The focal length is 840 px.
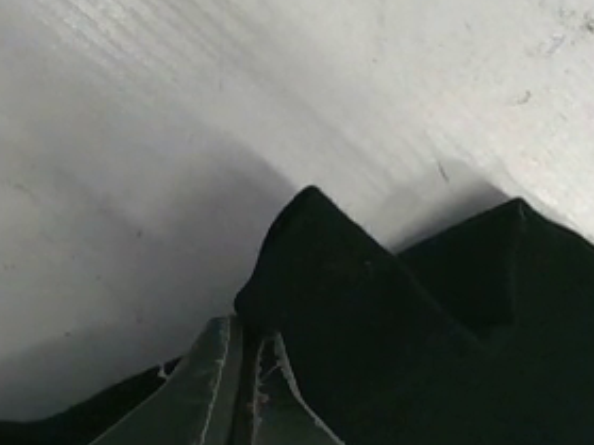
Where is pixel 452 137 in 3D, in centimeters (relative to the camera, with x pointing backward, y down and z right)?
(-18.6, -1.9, 3.4)

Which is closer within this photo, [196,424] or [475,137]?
[196,424]

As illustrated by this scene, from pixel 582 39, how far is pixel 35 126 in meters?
0.119

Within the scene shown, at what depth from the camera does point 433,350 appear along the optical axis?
0.197m

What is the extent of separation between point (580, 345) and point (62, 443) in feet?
0.424

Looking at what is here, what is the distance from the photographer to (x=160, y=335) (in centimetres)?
17.8

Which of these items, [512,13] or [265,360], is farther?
[512,13]

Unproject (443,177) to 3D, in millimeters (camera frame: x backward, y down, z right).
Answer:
(-189, -10, 33)

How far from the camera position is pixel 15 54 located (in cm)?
14.9

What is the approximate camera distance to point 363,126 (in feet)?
0.583

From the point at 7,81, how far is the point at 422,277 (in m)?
0.098

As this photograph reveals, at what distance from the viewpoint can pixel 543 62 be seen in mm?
187

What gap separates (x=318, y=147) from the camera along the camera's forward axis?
176 mm

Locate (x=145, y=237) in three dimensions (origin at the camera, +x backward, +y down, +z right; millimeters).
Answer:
(-169, 3, -31)

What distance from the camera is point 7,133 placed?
0.502ft

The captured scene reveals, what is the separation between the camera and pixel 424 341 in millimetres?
195

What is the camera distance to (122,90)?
0.158m

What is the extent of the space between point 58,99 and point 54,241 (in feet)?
0.092

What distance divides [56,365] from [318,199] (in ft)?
0.211

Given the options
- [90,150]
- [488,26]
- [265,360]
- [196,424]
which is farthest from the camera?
[488,26]

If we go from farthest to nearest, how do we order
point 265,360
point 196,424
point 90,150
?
point 90,150, point 265,360, point 196,424

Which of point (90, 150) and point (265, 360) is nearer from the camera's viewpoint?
point (265, 360)

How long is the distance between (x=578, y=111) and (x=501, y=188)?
2.5 centimetres
